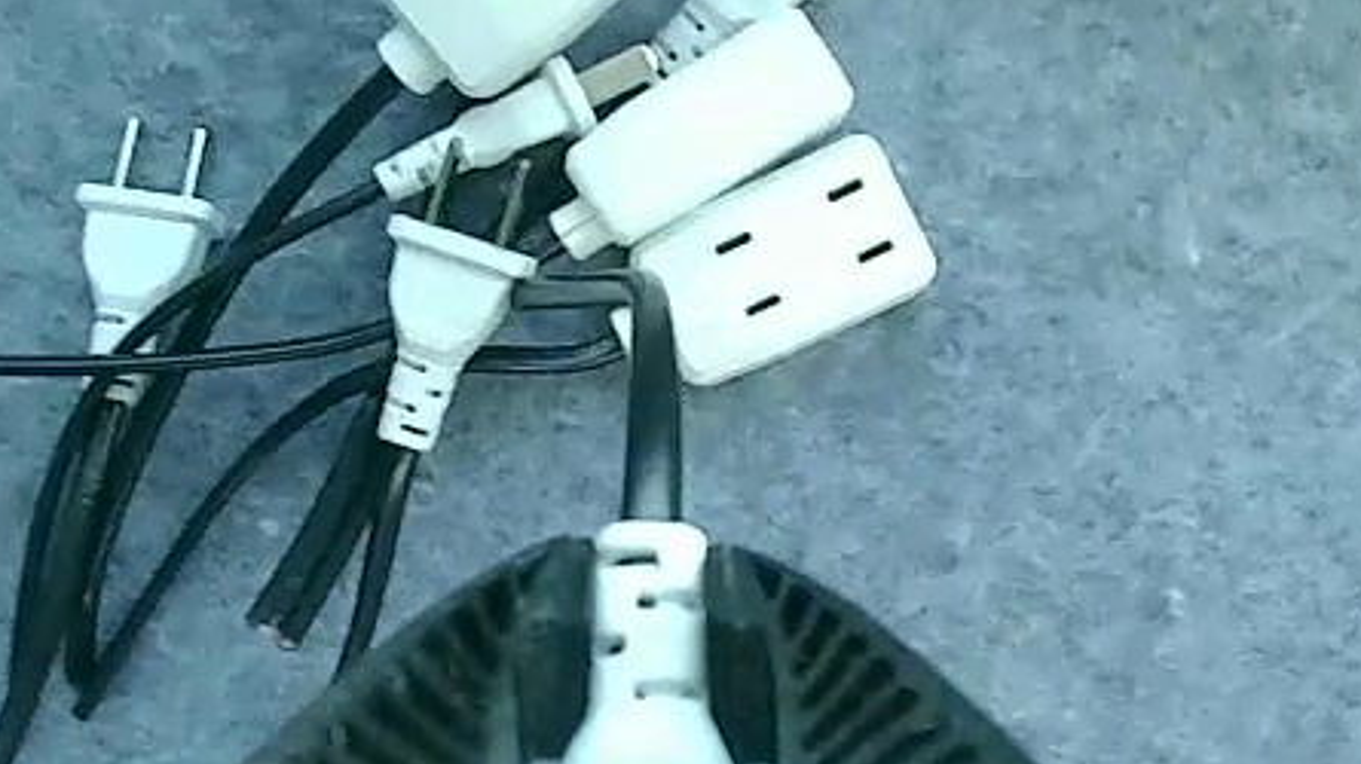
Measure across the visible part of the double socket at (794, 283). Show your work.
Actual size ≈ 3.0 cm
Opposite edges: (748, 185), (821, 339)
Apparent size = √((821 - 748)² + (339 - 185)²) = 170 px
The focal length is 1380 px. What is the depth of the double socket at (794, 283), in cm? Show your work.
Depth = focal length · actual size / apparent size = 1380 · 3.0 / 170 = 24.4 cm
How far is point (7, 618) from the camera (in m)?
0.256
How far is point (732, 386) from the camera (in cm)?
25.8
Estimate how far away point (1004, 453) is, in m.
0.256
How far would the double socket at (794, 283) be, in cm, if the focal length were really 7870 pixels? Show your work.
Depth = focal length · actual size / apparent size = 7870 · 3.0 / 170 = 138.9 cm
